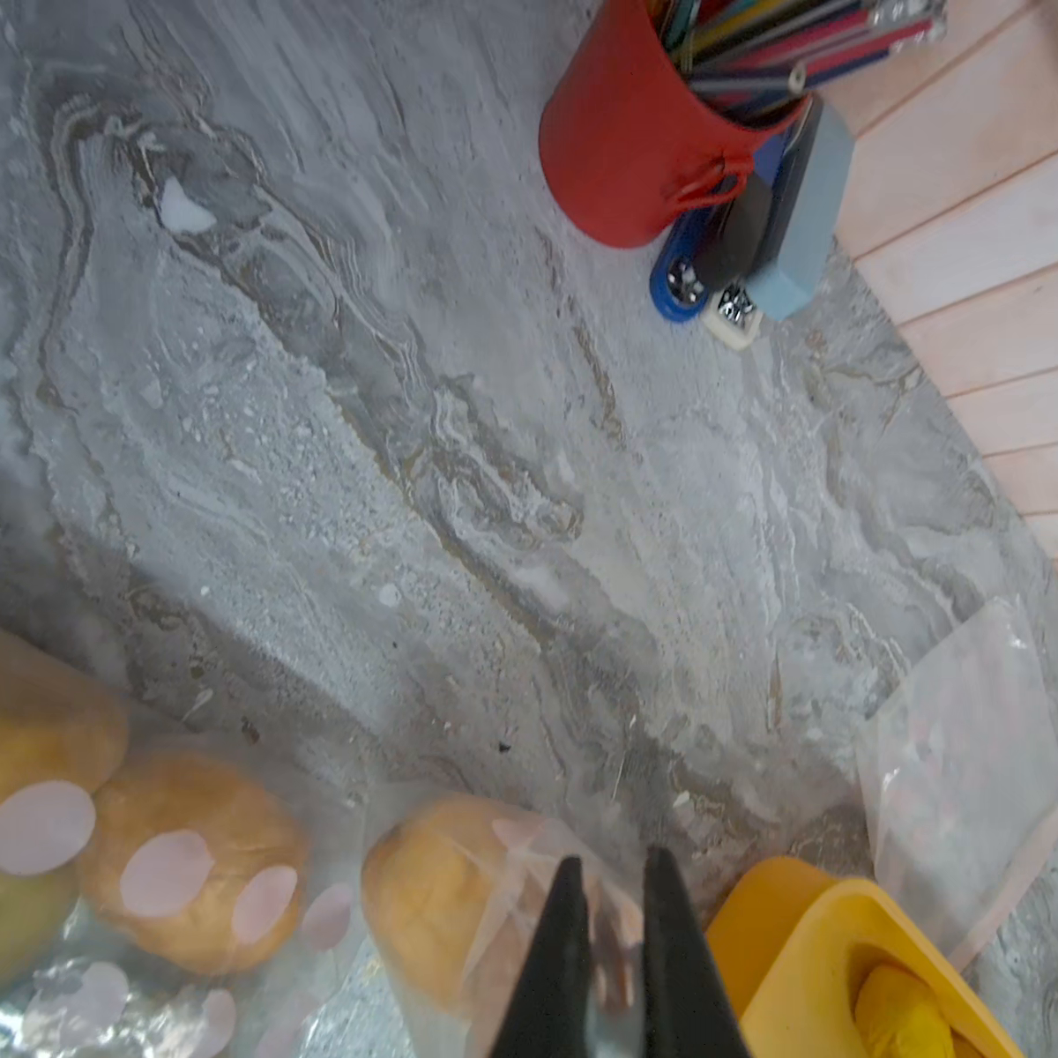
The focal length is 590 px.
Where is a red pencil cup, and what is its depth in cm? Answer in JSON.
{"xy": [640, 156], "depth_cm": 27.5}
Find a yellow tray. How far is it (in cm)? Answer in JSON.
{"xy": [804, 931], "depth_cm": 32.1}
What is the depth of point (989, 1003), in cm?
52.1
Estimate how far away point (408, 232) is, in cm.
29.7
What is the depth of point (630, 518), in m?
0.354
